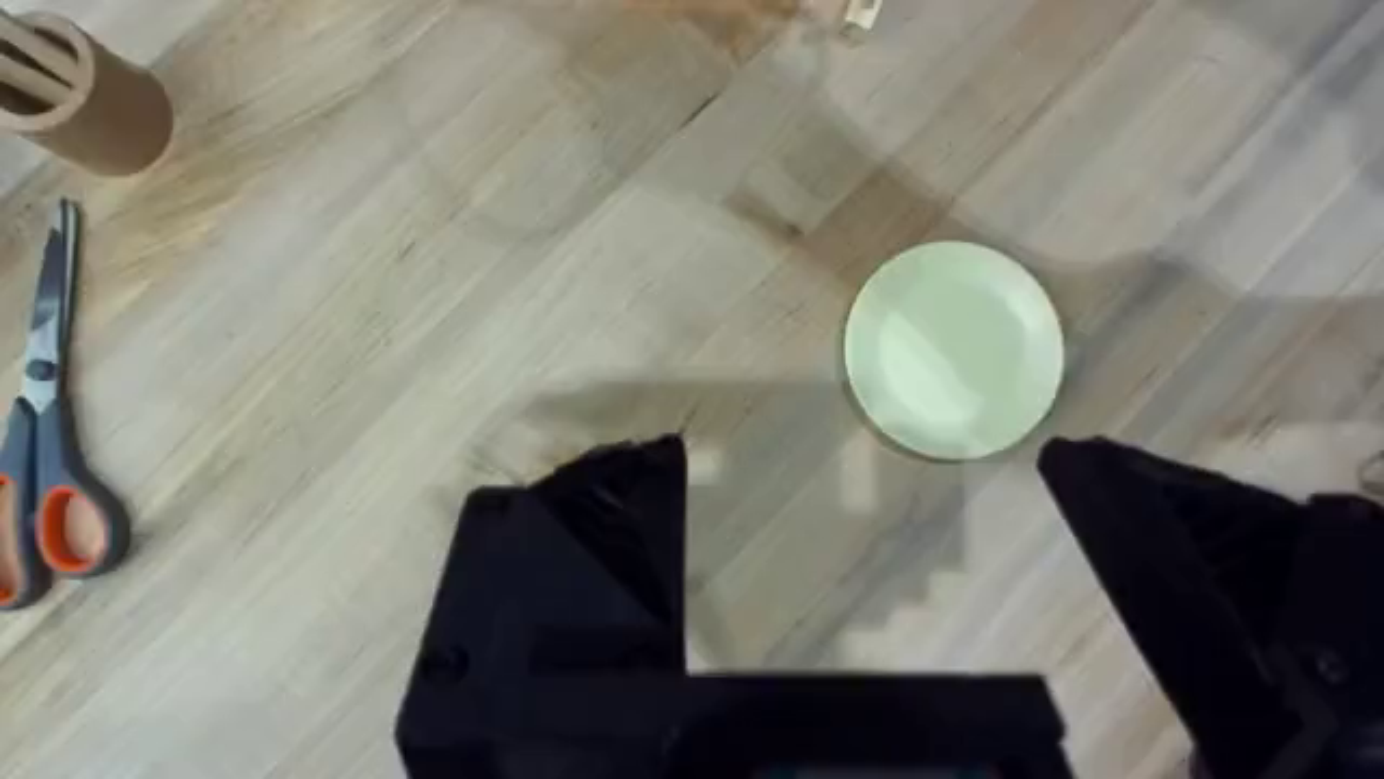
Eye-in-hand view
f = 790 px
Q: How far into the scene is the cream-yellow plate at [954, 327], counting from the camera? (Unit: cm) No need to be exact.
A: Looks like 42 cm.
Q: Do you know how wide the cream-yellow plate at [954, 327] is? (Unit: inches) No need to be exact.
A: I'd estimate 4 in.
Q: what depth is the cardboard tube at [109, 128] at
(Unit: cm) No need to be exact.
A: Its depth is about 39 cm.
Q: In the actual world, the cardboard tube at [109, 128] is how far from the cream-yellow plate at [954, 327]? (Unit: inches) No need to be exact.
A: Roughly 17 in.
